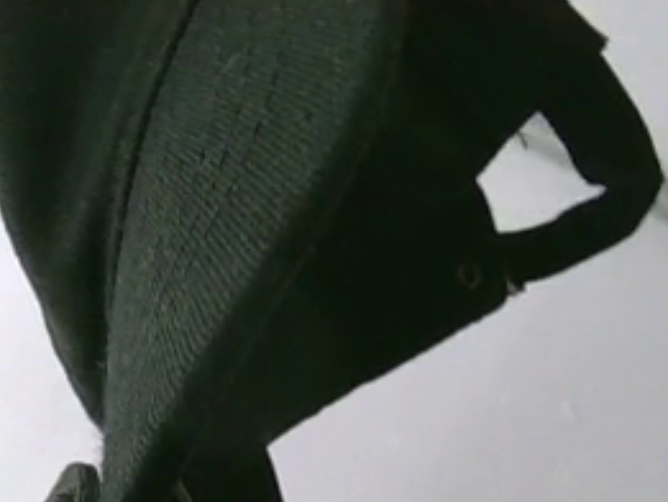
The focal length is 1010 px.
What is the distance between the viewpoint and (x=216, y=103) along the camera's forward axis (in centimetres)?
12.4

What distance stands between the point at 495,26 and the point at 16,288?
750 mm

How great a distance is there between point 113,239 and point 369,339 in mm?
53

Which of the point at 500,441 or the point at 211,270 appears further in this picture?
the point at 500,441

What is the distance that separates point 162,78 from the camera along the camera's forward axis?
13.2 centimetres

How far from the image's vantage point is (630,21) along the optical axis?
0.85 metres

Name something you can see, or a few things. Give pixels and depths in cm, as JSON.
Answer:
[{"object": "cap", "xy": [200, 103], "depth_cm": 12.6}]

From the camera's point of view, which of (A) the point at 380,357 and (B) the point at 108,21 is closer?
(B) the point at 108,21

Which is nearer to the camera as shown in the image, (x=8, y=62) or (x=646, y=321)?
(x=8, y=62)

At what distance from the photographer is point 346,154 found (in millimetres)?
113

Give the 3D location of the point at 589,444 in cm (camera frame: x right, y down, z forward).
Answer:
(21.2, 16.5, 88.5)

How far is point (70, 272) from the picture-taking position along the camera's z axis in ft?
0.44

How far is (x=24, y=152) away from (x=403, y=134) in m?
0.06

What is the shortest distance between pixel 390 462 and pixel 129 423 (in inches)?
29.97

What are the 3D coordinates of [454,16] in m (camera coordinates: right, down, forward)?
(0.018, -0.037, 0.168)

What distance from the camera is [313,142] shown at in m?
0.11

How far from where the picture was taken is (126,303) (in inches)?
4.72

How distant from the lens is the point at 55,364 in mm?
835
